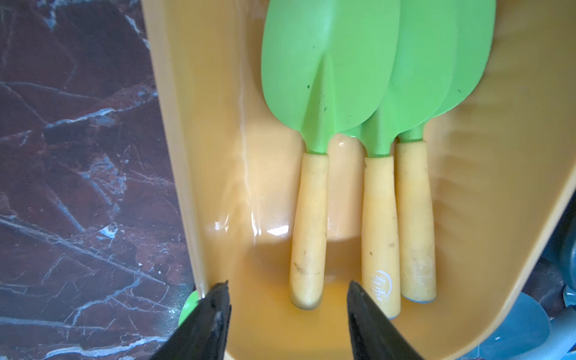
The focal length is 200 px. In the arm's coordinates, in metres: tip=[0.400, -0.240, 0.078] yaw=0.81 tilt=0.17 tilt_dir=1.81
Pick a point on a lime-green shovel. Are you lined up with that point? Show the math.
Lime-green shovel: pixel (328, 41)
Where the gripper would land: (279, 221)
Gap right in the picture ≈ 0.025 m
Gap up in the picture ≈ 0.106 m
Picture right, in the arm's axes = (cos(yaw), sin(yaw)) = (cos(0.81), sin(0.81)) = (0.689, 0.724)
Picture up, in the arm's axes = (-sin(yaw), cos(yaw)) = (-0.724, 0.689)
Move = gap right * picture right + gap up * picture up = 0.025 * (0.689, 0.724) + 0.106 * (-0.724, 0.689) = (-0.060, 0.091) m
Target = tip + move = (0.400, -0.240) + (-0.060, 0.091) = (0.340, -0.149) m
Distance to move = sqrt((-0.060)^2 + 0.091^2) = 0.109 m
Lined up (within 0.02 m)? 0.109 >= 0.02, so no
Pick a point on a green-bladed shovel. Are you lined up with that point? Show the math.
Green-bladed shovel: pixel (418, 85)
Where the gripper would land: (279, 221)
Gap right in the picture ≈ 0.078 m
Gap up in the picture ≈ 0.088 m
Picture right, in the arm's axes = (cos(yaw), sin(yaw)) = (cos(0.81), sin(0.81)) = (0.689, 0.724)
Picture up, in the arm's axes = (-sin(yaw), cos(yaw)) = (-0.724, 0.689)
Move = gap right * picture right + gap up * picture up = 0.078 * (0.689, 0.724) + 0.088 * (-0.724, 0.689) = (-0.010, 0.117) m
Target = tip + move = (0.400, -0.240) + (-0.010, 0.117) = (0.390, -0.123) m
Distance to move = sqrt((-0.010)^2 + 0.117^2) = 0.117 m
Lined up (within 0.02 m)? 0.117 >= 0.02, so no
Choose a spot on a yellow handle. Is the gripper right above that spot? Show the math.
Yellow handle: pixel (381, 253)
Where the gripper would land: (279, 221)
Gap right in the picture ≈ 0.064 m
Gap up in the picture ≈ -0.006 m
Picture right, in the arm's axes = (cos(yaw), sin(yaw)) = (cos(0.81), sin(0.81)) = (0.689, 0.724)
Picture up, in the arm's axes = (-sin(yaw), cos(yaw)) = (-0.724, 0.689)
Move = gap right * picture right + gap up * picture up = 0.064 * (0.689, 0.724) + (-0.006) * (-0.724, 0.689) = (0.048, 0.042) m
Target = tip + move = (0.400, -0.240) + (0.048, 0.042) = (0.448, -0.198) m
Distance to move = sqrt(0.048^2 + 0.042^2) = 0.064 m
Lined up (within 0.02 m)? 0.064 >= 0.02, so no
